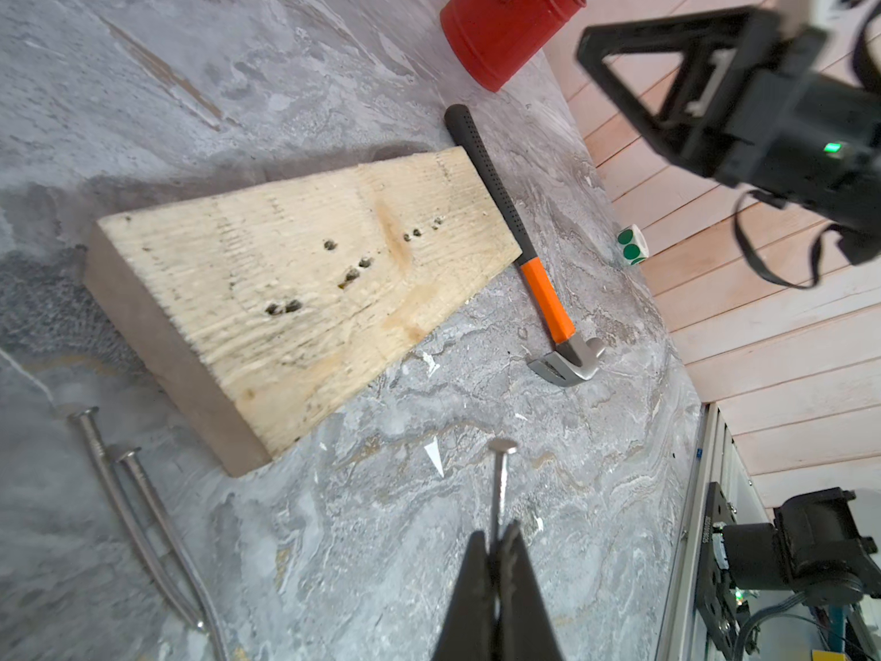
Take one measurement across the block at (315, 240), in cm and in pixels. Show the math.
Actual span ~ 16.2 cm
Edges: (149, 369), (430, 153)
Span in the image = sqrt((430 - 149)**2 + (369 - 153)**2) = 354 px
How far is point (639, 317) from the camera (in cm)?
53.7
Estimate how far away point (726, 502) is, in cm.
52.6
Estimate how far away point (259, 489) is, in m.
0.143
